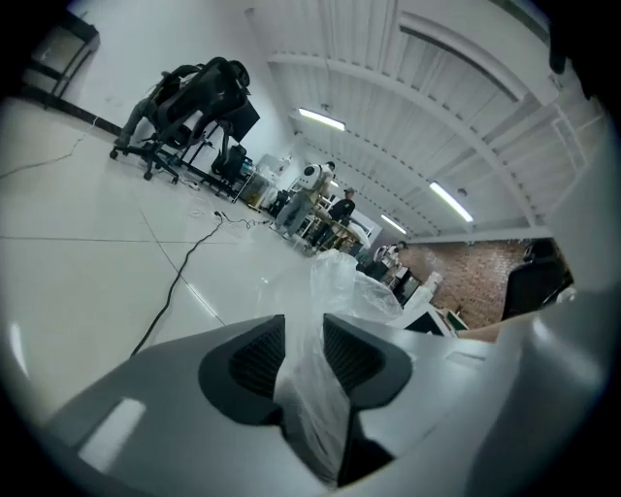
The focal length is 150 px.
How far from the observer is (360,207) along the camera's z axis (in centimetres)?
567.6

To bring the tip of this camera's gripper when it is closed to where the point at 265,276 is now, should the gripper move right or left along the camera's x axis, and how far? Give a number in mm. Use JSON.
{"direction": "left", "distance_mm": 237}

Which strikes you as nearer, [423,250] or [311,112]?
[311,112]

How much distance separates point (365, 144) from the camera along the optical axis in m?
2.94

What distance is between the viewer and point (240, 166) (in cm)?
289.9

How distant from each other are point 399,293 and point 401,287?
192 millimetres

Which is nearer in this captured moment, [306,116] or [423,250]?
[306,116]

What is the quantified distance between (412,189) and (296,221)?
328.8cm

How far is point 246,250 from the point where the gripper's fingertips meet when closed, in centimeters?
92.3

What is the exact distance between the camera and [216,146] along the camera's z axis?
7.370ft

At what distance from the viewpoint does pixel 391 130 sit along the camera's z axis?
2163 mm

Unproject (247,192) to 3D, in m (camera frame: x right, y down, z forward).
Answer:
(-1.529, -1.402, 3.544)

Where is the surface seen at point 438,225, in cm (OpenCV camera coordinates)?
(408.1, -64.4, 363.2)

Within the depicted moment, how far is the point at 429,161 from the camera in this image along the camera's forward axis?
2161mm

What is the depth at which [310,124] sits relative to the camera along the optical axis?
3.39 m

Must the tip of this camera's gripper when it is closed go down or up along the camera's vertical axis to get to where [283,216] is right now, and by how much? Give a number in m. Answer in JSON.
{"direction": "up", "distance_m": 0.560}

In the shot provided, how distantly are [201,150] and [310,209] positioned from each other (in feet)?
7.54

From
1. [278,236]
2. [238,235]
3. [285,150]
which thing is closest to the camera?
[238,235]

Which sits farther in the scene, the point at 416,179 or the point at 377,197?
the point at 377,197

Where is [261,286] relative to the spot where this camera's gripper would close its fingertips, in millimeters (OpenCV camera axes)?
(-223, 140, 558)

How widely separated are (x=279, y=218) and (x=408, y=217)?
464.0 centimetres

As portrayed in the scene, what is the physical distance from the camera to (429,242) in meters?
4.03

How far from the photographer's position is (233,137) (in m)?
2.18

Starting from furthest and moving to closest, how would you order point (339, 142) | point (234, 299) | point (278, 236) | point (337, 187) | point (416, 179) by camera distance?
point (337, 187) > point (339, 142) > point (416, 179) > point (278, 236) > point (234, 299)

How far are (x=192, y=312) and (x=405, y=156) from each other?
154.15 inches

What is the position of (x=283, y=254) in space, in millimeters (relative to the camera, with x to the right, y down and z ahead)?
(-231, 85, 1464)

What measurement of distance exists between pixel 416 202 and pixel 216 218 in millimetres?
4756
